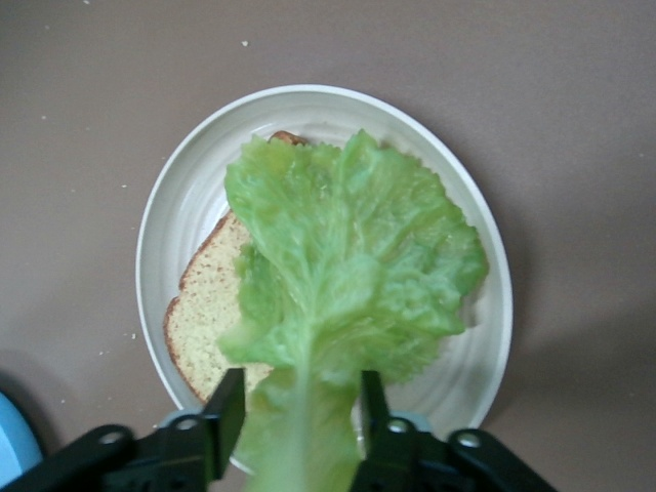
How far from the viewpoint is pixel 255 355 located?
175 millimetres

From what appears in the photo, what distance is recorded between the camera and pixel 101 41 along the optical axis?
0.267 metres

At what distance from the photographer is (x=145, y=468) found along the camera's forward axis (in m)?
0.104

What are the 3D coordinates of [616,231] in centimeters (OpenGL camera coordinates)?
(11.5, 0.7, -15.8)

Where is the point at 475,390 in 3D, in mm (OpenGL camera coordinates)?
(60, -59, -165)

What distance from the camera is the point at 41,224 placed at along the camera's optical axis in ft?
1.014

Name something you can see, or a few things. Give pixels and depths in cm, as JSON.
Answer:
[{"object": "beige plate", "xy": [176, 205], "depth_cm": 22.6}, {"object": "ruffled green lettuce leaf", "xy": [349, 261], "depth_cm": 16.2}]

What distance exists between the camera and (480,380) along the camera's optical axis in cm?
16.4

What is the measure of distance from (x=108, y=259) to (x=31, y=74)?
6.23 inches

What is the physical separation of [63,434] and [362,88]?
0.349 metres

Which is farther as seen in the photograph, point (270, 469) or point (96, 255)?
point (96, 255)

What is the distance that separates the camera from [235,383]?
0.147 m

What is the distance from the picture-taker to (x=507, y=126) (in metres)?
0.172

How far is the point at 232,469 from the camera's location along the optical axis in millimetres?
250

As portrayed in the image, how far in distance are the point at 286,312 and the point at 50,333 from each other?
255 millimetres

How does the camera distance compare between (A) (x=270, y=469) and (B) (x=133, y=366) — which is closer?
(A) (x=270, y=469)

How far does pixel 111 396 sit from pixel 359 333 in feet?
0.752

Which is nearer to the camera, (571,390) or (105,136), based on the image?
(571,390)
